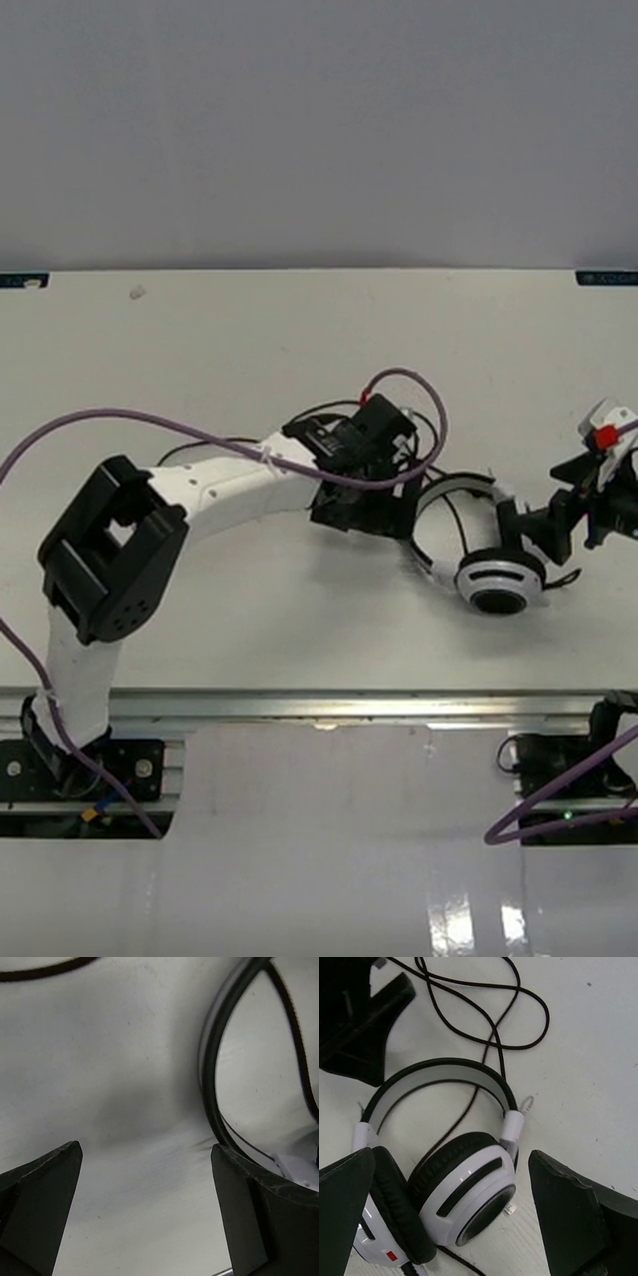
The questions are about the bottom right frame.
Query: Which is closer to where the photo was taken from, the ear cups at (461,1190) or the headband at (440,1075)?
Result: the ear cups
Query: Estimate the camera's range to the spot at pixel (337,1137).
Result: 30.8 centimetres
Query: Camera distance of the spot at pixel (395,1045)?
Result: 35.2 centimetres
Query: I want to know how far the spot at pixel (463,1211) is from the camera.
Result: 20.2 centimetres
Query: What's the z-distance of the spot at pixel (369,1025) from the camera?
Result: 21.2 centimetres
Query: Checking: how far is the spot at pixel (363,1042) from my camera right now?
Result: 23.3 centimetres
Query: Which is the closer of the two, the spot at pixel (514,1141) or the spot at pixel (395,1199)?
Result: the spot at pixel (395,1199)
